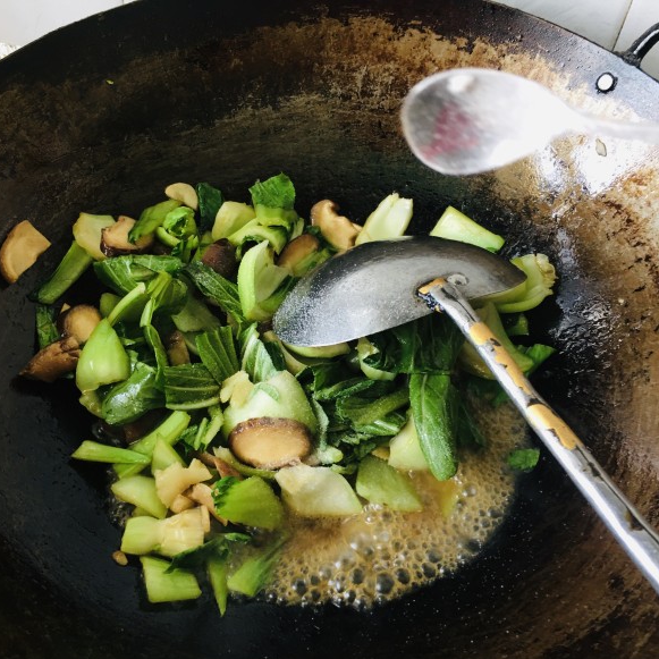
The z-distance from the camera to the sliced mushroom at (x=270, y=442) is 18 inches.
The straight-line distance between the spot at (x=446, y=532) and the green leafy vegetable at (x=433, y=421) is 2 inches.
The z-distance from the camera to the green leafy vegetable at (x=433, y=421) is 18 inches.
